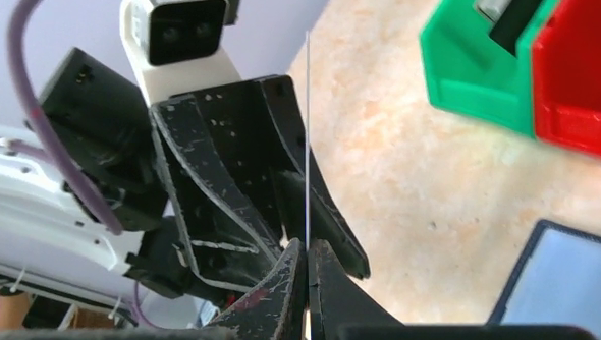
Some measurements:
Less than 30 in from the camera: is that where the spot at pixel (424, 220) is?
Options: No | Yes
Yes
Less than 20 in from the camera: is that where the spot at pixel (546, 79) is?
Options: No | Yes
Yes
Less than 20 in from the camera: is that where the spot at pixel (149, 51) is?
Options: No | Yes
Yes
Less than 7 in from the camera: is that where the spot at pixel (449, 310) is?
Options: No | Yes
No
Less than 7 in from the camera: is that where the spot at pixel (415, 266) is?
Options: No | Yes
No
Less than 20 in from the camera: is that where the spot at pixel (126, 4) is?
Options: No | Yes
Yes
